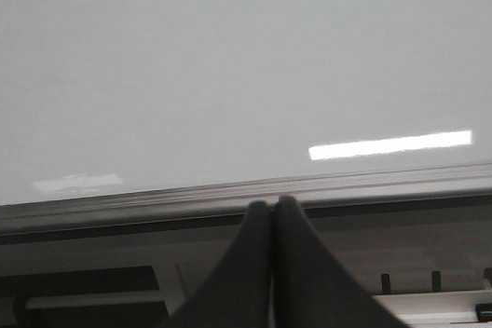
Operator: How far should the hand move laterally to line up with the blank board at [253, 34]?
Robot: left: 1.2 cm
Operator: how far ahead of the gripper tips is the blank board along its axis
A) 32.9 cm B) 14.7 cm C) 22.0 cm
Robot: C) 22.0 cm
